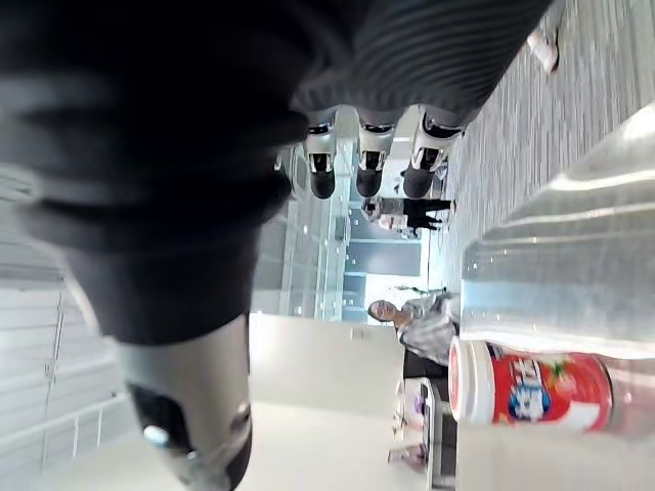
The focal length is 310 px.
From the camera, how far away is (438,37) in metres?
0.07

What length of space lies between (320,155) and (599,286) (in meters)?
0.21

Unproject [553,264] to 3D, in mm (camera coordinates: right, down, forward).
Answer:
(216, 6, 285)

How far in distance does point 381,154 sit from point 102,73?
14.8 centimetres

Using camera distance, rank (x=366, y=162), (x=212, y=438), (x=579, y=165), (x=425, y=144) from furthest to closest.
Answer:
(x=579, y=165) > (x=366, y=162) > (x=425, y=144) > (x=212, y=438)

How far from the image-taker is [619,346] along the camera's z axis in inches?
7.62

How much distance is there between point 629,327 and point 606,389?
4.0 centimetres

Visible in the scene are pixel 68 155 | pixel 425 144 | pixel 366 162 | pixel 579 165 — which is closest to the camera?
pixel 68 155

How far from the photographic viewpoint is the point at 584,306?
23.2 centimetres

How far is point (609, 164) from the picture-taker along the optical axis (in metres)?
0.23

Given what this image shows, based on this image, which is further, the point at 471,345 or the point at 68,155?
the point at 471,345

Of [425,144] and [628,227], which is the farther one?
[628,227]

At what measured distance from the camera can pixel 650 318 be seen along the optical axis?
0.556ft

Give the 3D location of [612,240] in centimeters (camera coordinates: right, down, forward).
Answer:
(19.8, -1.2, 20.8)

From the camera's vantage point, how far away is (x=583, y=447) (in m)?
0.21

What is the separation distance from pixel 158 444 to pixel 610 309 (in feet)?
0.87

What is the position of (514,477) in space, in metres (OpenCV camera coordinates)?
(0.208, 0.234, 0.328)

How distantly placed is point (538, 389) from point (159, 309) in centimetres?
22.3

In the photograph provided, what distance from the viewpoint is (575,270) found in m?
0.25

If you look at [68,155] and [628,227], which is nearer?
[68,155]

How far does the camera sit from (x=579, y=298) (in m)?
0.24

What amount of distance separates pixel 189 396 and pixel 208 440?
0.52 inches

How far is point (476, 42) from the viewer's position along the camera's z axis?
0.221 ft
